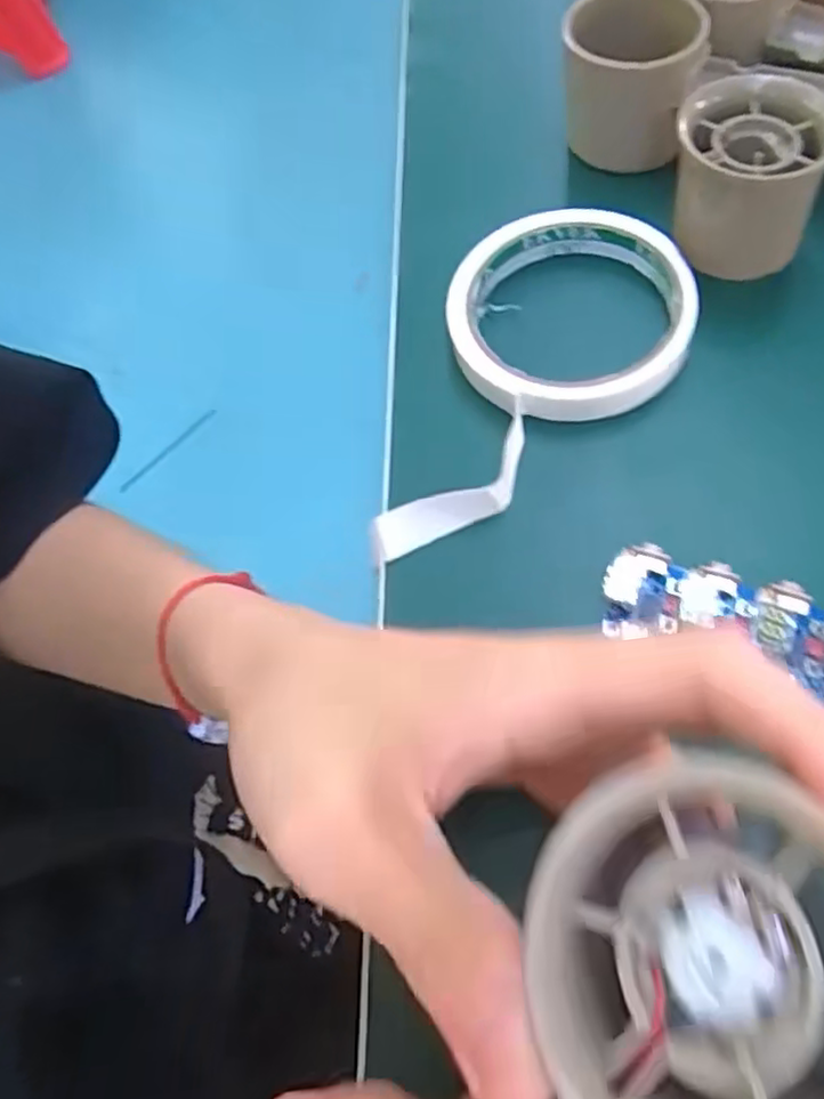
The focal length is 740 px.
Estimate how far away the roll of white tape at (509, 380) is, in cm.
27.4
